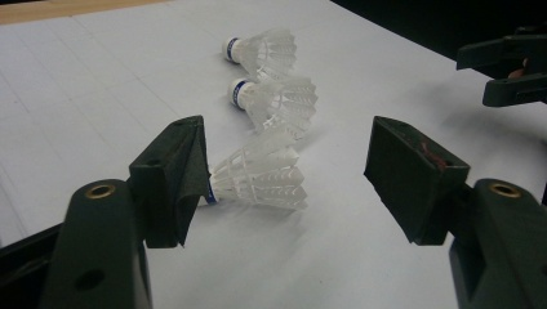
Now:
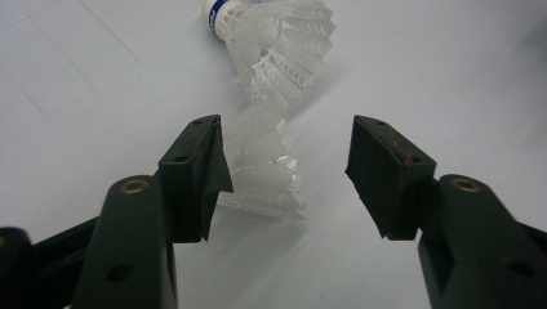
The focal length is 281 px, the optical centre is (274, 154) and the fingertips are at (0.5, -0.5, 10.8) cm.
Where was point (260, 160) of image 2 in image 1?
[271, 168]
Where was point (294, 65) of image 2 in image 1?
[290, 124]
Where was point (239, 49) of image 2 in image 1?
[253, 114]
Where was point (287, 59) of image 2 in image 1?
[285, 121]
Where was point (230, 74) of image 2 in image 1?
[245, 128]
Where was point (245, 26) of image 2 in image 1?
[256, 99]
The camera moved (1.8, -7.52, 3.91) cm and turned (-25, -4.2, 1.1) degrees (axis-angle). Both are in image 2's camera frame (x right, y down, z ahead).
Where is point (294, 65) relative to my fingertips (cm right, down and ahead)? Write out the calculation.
Same point in image 1: (290, 124)
Lens distortion: small
Without the rotation = (290, 124) rotated by (25, 4.2, -1.1) degrees = (313, -17)
Shift in y = -17 - 65 = -82 px
Pixels from centre = -17 - 154 = -171 px
Depth = (focal length * move down - pixels from centre * move ahead) / shift = (281 * (-7.52) - (-171) * 3.91) / (-82) = (-2113.12 - (-668.61)) / (-82) = -1444.51 / (-82) = 17.6 cm
Right of the camera = (x - centre x) * depth / focal length = (294 - 274) * 17.6 / 281 = 1.3 cm
Down from the camera = (y - centre y) * depth / focal length = (65 - 154) * 17.6 / 281 = -5.6 cm
Offset = (right, down, depth) - fingertips = (1.3, -5.6, 17.6) - (0.5, -0.5, 10.8) = (0.8, -5.1, 6.8) cm
Between the fingers? no
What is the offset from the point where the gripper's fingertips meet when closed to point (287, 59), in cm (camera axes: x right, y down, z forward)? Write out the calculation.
Same point in image 1: (285, 121)
Lens distortion: small
Without the rotation = (285, 121) rotated by (25, 4.2, -1.1) degrees = (308, -21)
Shift in y = -21 - 59 = -80 px
Pixels from centre = -21 - 154 = -175 px
Depth = (focal length * move down - pixels from centre * move ahead) / shift = (281 * (-7.52) - (-175) * 3.91) / (-80) = (-2113.12 - (-684.25)) / (-80) = -1428.87 / (-80) = 17.9 cm
Right of the camera = (x - centre x) * depth / focal length = (287 - 274) * 17.9 / 281 = 0.8 cm
Down from the camera = (y - centre y) * depth / focal length = (59 - 154) * 17.9 / 281 = -6.1 cm
Offset = (right, down, depth) - fingertips = (0.8, -6.1, 17.9) - (0.5, -0.5, 10.8) = (0.3, -5.6, 7.1) cm
Between the fingers? no
